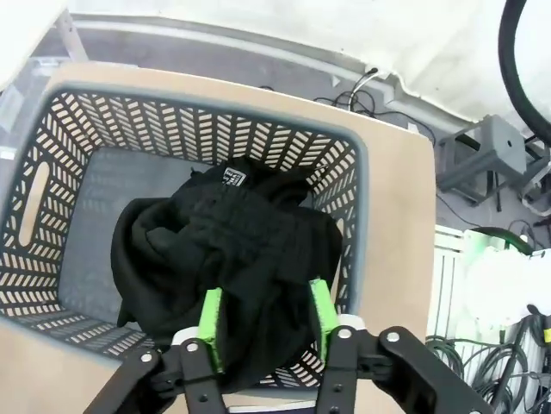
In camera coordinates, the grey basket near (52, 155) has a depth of 25.2 cm.
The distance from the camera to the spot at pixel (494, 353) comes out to 51.7 cm.
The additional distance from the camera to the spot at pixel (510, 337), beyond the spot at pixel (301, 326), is 34.3 cm.
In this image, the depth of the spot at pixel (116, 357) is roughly 19.6 cm.
